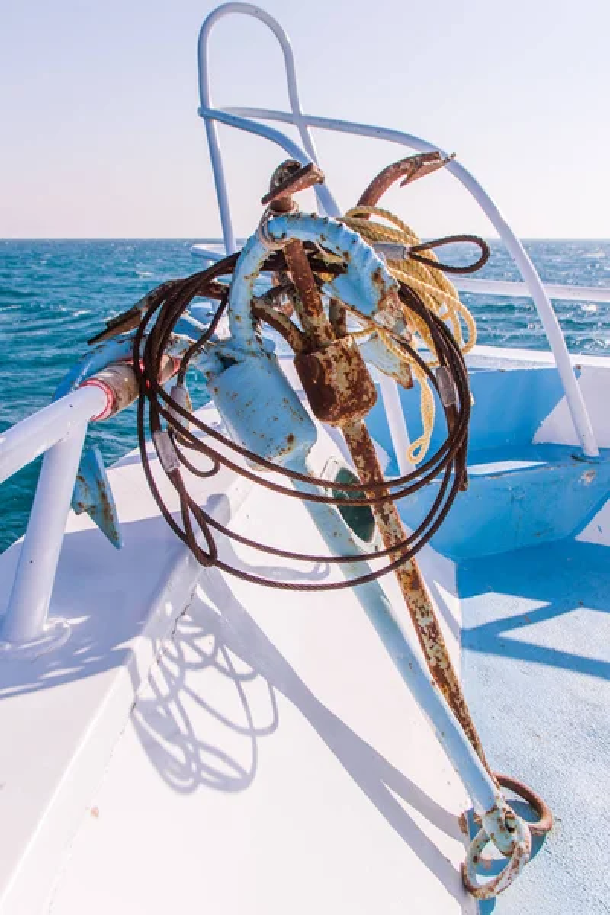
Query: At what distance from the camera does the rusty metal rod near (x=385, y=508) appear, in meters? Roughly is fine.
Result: About 1.31m from the camera.
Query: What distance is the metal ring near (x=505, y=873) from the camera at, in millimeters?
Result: Depth: 1261mm.
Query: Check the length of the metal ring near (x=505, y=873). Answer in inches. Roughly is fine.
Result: Maybe 5in.
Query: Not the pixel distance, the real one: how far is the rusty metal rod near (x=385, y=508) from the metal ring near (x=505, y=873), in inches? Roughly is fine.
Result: Straight line: 22in.
